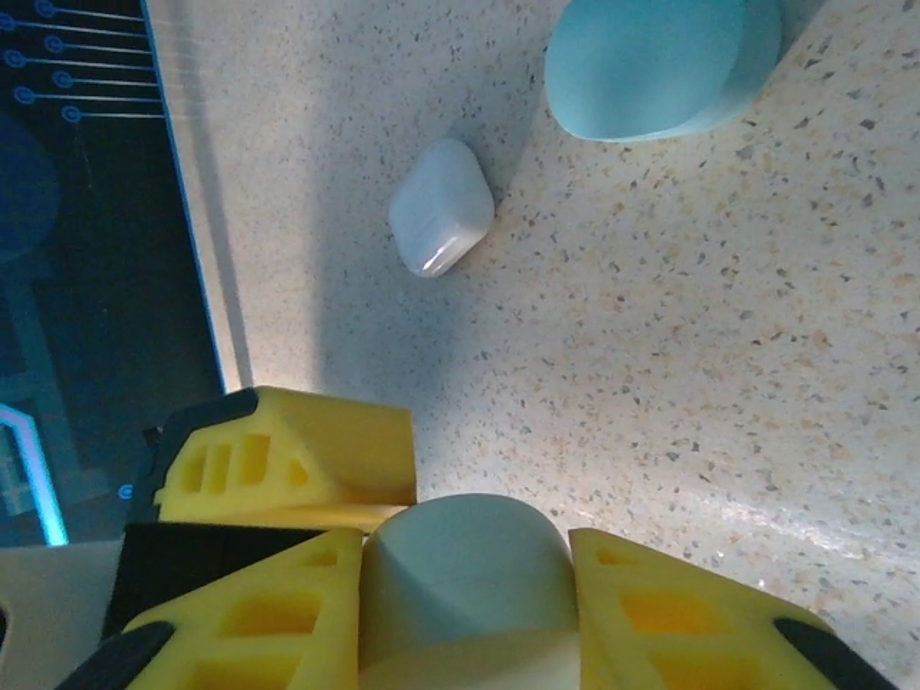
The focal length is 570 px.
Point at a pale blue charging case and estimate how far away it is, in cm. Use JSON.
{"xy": [637, 68], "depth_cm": 13.8}
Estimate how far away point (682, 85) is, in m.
0.130
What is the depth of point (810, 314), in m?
0.142
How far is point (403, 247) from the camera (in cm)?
25.3
